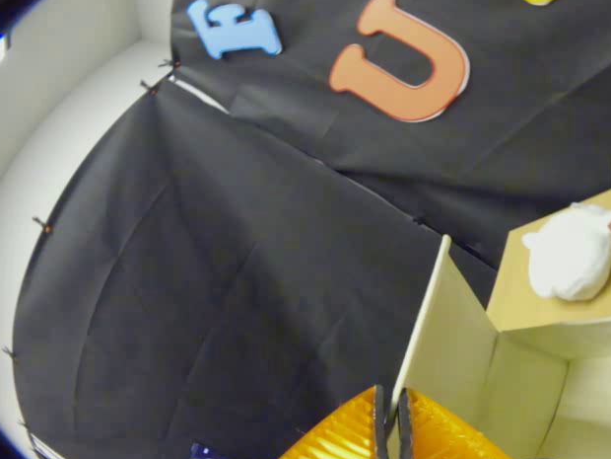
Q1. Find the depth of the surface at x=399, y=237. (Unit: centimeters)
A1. About 96.0 cm

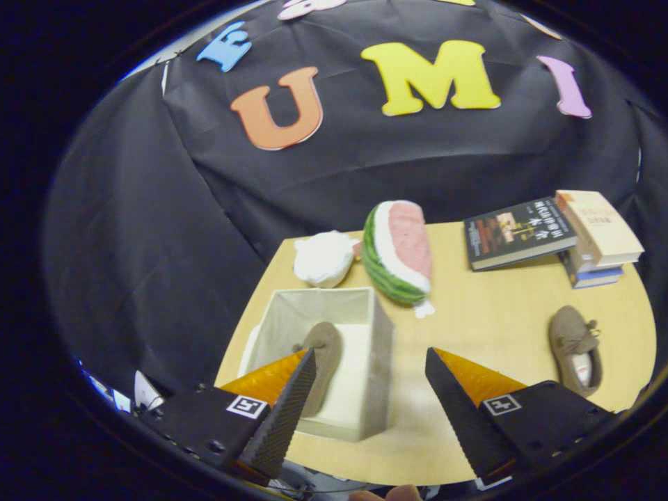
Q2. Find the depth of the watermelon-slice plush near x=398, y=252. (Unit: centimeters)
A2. About 40.2 cm

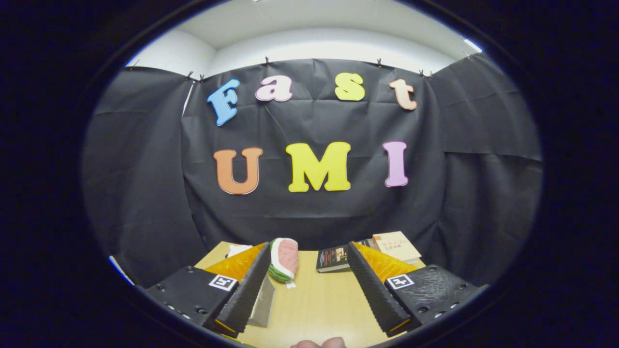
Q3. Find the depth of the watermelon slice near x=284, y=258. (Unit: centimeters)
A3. About 54.9 cm

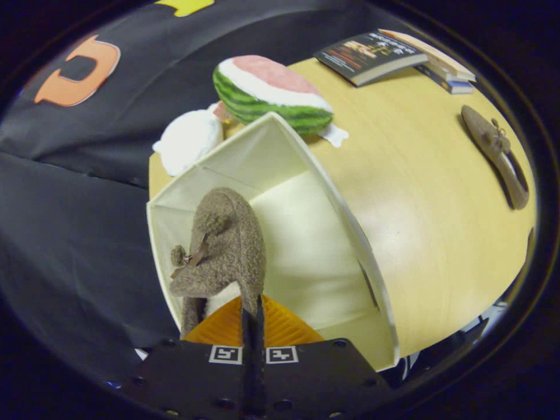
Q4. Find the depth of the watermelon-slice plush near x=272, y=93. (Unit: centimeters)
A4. About 20.8 cm

